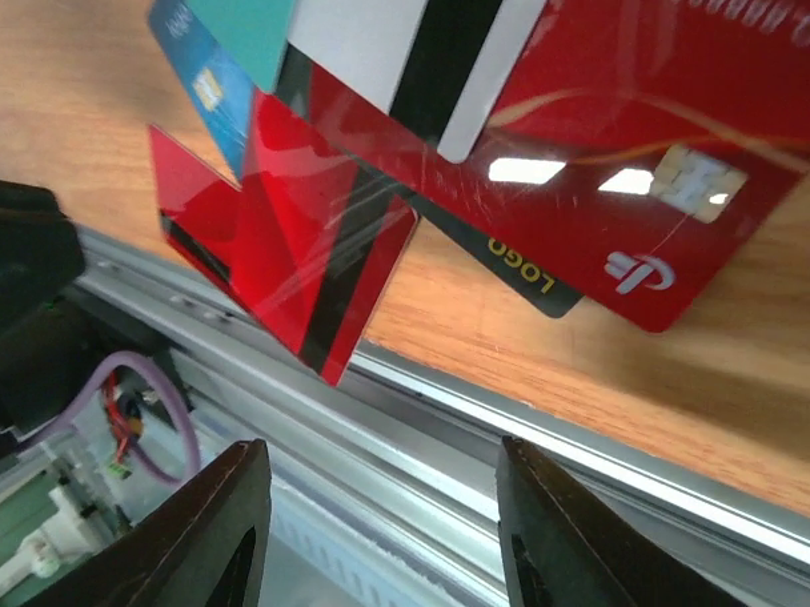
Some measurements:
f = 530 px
Which of the teal card at (x=243, y=4) or the red card at (x=645, y=137) would a wiper moving upward from the image's bottom border reach sooner?

the red card

To set a cup down right next to the red card at (x=645, y=137), which side of the image should it go on, right or left?

right

Reading the photo right to left like a line of Arabic text, do you come to the red card at (x=645, y=137) after or before the photo's centre?

before

Would tapping the teal card at (x=243, y=4) from the left move it closer to the middle of the image?

yes

